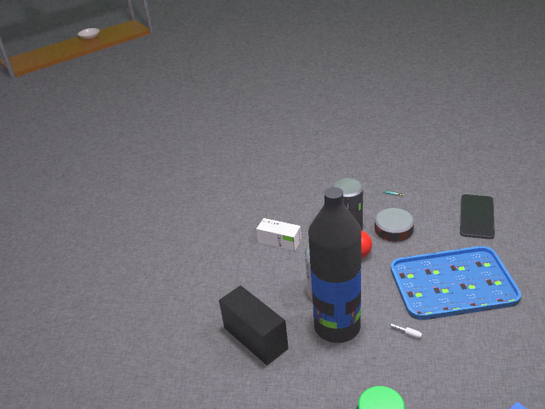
Say the depth of the spot at (341, 181). Reply in plain English.
Close to 1.277 meters.

please estimate depth for the can at (394, 225)
Reply in plain English.
Around 1.282 meters.

camera to the bottle at (335, 269) distance pls
Reply in plain English.
That's 0.974 meters.

So how far is the bottle at (335, 269) from the can at (394, 225)? Reply in plain English.
That's roughly 0.353 meters.

What depth does the camera see the tray at (454, 283) at? Reply in plain English.
1.175 meters, roughly.

